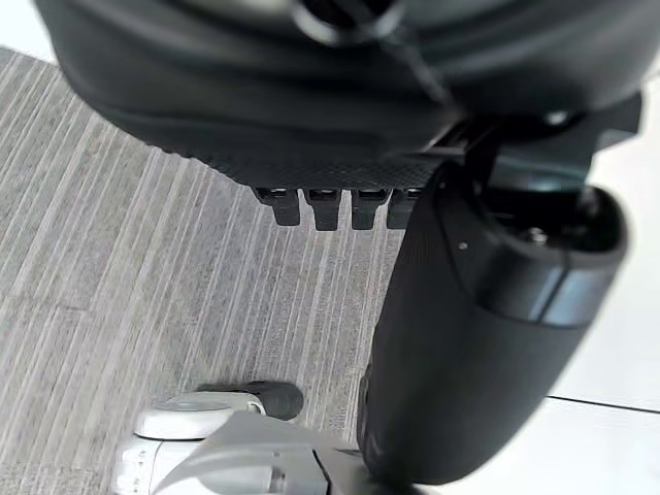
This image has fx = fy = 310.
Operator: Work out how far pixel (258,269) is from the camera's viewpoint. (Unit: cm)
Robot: 61.9
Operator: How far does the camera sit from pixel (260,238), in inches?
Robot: 24.8
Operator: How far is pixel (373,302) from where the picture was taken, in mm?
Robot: 696
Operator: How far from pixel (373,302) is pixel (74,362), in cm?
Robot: 56.0
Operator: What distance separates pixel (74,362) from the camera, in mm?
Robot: 522
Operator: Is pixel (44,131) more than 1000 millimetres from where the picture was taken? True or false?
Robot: false
